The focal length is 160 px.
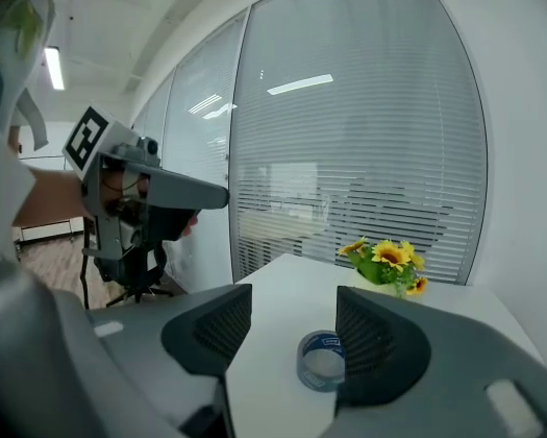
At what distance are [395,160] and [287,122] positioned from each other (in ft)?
1.509

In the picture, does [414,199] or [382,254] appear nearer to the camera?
[382,254]

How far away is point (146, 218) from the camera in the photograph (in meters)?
0.150

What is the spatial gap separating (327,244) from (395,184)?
33.5 cm

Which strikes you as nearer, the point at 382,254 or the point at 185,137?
the point at 382,254

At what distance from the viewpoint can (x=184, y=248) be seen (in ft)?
4.310

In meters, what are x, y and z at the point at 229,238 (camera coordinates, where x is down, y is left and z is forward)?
(0.112, 0.254, 0.906)

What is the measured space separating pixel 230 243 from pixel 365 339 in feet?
2.969

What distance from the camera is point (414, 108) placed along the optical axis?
0.328m

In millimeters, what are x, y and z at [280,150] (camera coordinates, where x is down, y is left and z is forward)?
(-298, -28, 649)

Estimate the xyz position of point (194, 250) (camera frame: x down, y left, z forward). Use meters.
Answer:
(0.258, 0.638, 1.212)

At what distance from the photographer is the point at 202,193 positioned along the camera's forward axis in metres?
0.149

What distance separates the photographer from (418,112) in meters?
0.322

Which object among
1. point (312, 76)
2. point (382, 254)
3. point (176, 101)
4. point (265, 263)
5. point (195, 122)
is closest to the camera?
point (382, 254)

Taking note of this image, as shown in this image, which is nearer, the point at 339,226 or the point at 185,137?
the point at 339,226

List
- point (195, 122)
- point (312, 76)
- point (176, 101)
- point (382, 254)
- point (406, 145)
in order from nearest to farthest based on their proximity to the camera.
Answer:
point (382, 254) < point (406, 145) < point (312, 76) < point (195, 122) < point (176, 101)

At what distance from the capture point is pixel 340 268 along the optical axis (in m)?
0.528

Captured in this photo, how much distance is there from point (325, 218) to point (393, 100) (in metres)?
0.504

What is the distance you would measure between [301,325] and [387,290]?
207 millimetres

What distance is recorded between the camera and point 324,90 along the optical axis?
49.1cm

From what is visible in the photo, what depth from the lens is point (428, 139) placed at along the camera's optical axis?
0.325 meters

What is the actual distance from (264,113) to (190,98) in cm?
88.7

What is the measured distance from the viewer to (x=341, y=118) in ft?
1.586
